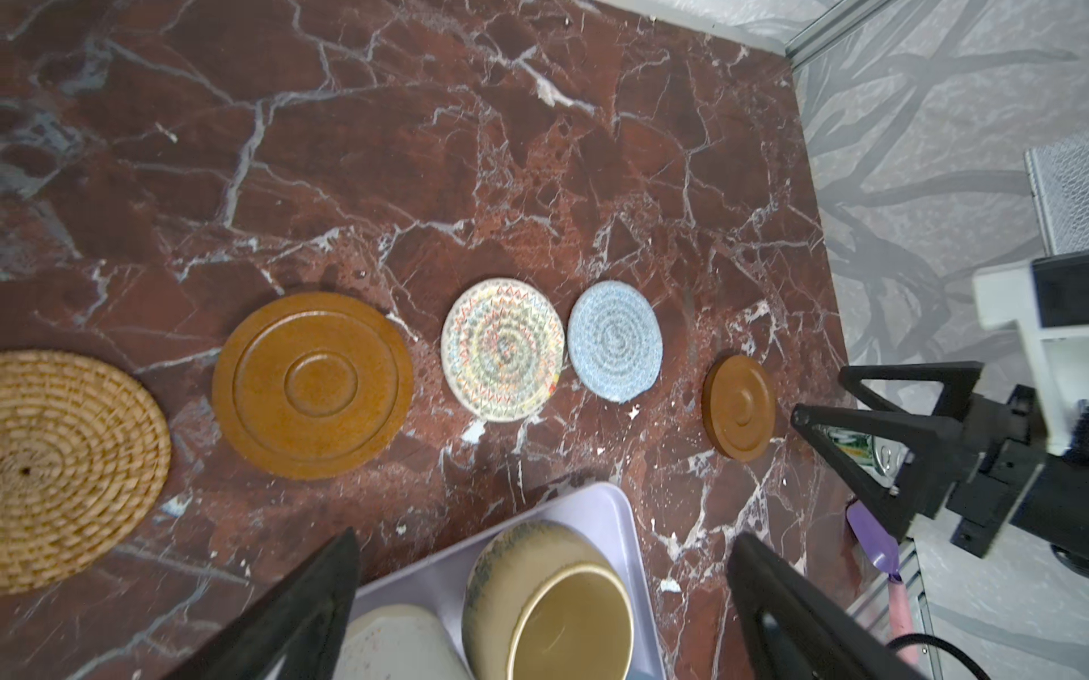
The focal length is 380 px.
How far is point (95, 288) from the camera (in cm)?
20.6
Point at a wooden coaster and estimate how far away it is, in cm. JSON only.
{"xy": [312, 381], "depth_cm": 24.2}
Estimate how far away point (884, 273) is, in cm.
56.5
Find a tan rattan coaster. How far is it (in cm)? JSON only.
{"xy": [111, 468], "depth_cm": 19.8}
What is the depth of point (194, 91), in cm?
23.4
